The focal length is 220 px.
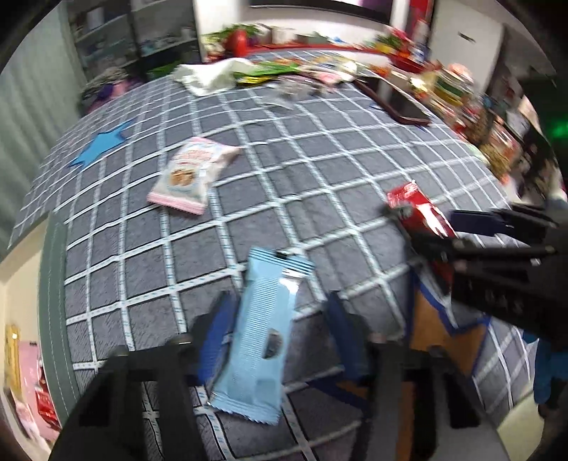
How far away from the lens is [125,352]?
0.214ft

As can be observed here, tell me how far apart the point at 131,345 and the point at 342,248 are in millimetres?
155

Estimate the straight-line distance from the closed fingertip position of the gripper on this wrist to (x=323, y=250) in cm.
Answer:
4.2

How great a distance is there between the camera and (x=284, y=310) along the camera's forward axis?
110 mm

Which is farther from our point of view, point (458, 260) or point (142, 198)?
point (142, 198)

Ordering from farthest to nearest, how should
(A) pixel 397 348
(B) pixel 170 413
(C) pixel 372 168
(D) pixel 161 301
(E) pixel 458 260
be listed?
(C) pixel 372 168
(D) pixel 161 301
(E) pixel 458 260
(A) pixel 397 348
(B) pixel 170 413

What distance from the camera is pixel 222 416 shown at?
0.09m

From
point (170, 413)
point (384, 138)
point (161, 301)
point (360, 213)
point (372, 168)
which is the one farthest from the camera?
point (384, 138)

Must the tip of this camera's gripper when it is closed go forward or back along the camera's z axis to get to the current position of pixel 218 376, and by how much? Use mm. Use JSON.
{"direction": "back", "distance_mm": 29}

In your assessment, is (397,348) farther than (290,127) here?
No

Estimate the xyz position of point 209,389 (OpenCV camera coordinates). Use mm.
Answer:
(-38, 82, 97)

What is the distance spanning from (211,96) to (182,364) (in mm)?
325

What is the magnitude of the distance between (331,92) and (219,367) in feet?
1.13

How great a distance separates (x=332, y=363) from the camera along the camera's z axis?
0.346 feet

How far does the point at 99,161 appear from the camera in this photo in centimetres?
19.5

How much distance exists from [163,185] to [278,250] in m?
0.11

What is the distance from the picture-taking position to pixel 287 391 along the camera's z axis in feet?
0.32

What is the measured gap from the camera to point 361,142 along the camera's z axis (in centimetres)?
19.7

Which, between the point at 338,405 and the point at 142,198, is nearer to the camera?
the point at 338,405

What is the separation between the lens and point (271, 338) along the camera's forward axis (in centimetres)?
10.2

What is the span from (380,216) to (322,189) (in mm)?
49

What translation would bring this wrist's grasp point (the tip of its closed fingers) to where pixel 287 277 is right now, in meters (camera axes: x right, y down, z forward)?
(0.005, -0.015, -0.011)

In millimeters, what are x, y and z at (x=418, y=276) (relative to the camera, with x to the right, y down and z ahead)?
(97, 24, 128)

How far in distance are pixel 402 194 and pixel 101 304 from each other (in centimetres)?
24.1

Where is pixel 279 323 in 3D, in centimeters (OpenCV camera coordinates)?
(0.0, 4.1, 10.6)

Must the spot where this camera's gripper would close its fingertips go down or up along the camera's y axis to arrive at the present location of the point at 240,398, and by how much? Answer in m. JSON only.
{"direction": "down", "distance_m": 0.045}

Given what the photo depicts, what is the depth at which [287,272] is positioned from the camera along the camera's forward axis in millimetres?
122
